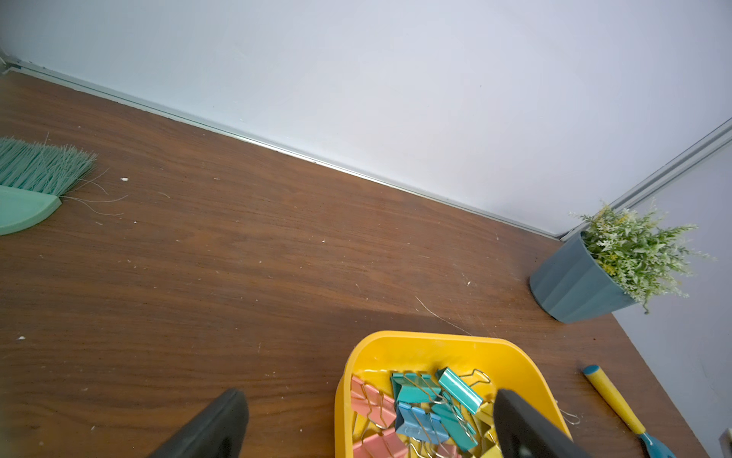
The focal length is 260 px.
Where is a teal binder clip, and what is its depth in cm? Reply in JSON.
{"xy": [415, 388], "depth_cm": 27.9}
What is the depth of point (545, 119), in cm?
47.8
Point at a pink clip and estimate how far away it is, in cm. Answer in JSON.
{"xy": [372, 403], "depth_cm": 25.6}
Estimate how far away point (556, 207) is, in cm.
65.0
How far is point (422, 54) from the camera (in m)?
0.38
